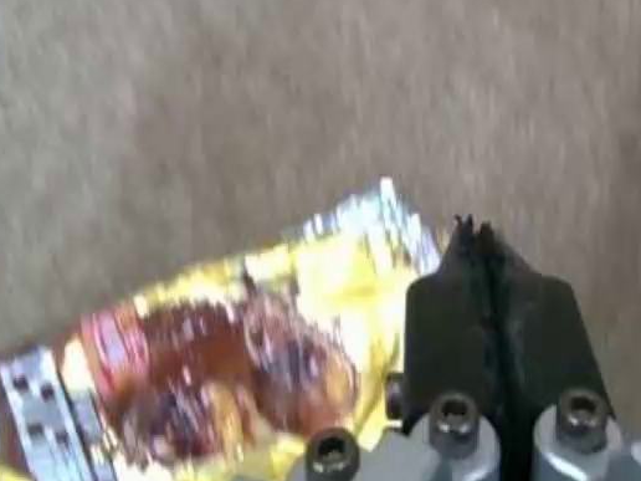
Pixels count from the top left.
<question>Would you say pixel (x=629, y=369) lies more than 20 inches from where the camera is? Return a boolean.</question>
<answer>false</answer>
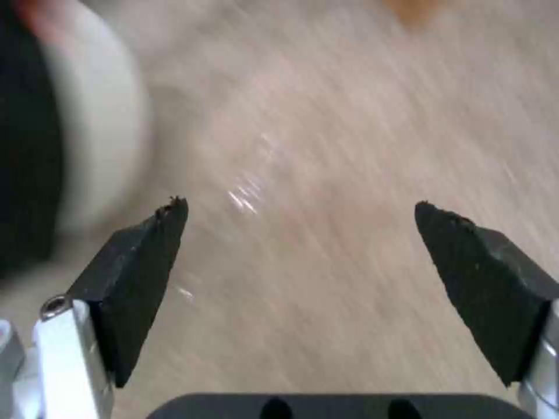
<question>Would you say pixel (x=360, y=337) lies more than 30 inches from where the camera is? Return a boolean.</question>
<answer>false</answer>
